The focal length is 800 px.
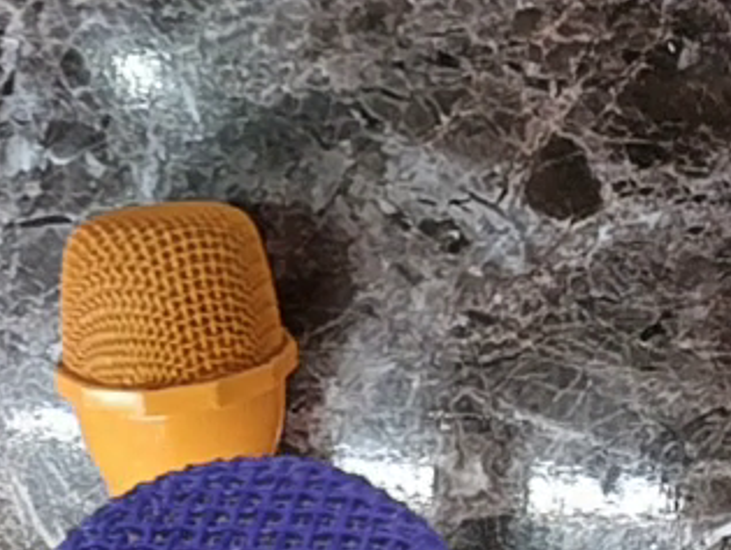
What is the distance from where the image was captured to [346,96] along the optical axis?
0.549 ft

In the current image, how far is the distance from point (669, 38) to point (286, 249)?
0.09 m

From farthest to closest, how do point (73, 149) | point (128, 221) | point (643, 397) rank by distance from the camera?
point (73, 149), point (643, 397), point (128, 221)

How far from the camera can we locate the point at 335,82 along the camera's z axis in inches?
6.59

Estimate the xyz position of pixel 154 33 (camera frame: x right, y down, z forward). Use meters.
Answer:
(-0.049, -0.056, 0.175)

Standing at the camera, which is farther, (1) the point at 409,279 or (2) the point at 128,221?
(1) the point at 409,279

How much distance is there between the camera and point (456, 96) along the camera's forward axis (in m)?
0.16

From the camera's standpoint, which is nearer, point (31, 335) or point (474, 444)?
point (474, 444)

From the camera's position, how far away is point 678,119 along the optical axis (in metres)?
0.15

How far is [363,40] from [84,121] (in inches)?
2.85

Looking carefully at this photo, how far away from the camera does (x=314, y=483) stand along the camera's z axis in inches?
2.69

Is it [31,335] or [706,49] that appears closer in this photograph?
[706,49]

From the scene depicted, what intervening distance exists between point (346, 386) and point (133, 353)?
5.7 cm

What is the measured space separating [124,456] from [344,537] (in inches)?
3.64

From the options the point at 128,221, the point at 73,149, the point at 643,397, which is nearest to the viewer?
the point at 128,221

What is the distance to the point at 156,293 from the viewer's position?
13.7 centimetres

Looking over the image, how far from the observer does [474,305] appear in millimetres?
169

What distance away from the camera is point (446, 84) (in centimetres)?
16.2

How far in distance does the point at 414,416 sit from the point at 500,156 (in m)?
0.06

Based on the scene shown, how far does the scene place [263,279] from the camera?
154 millimetres

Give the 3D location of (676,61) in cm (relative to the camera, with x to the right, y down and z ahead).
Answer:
(6.4, -4.2, 14.9)

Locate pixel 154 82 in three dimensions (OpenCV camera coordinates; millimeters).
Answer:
(-49, -45, 178)

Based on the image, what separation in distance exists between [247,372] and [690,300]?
0.299 ft
